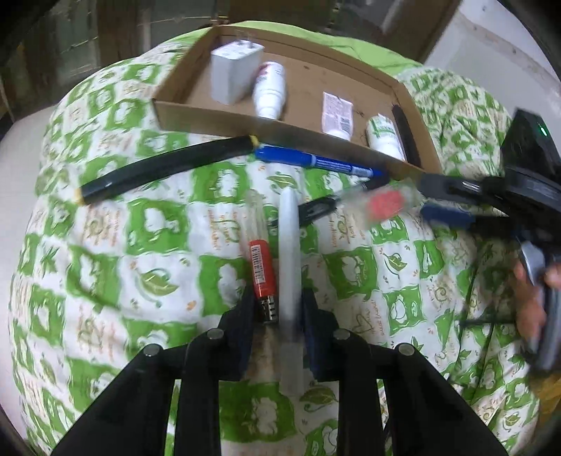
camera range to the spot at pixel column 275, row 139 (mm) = 167
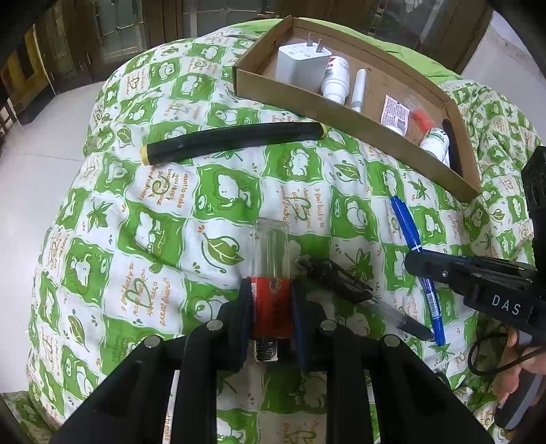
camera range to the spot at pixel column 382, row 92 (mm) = 205
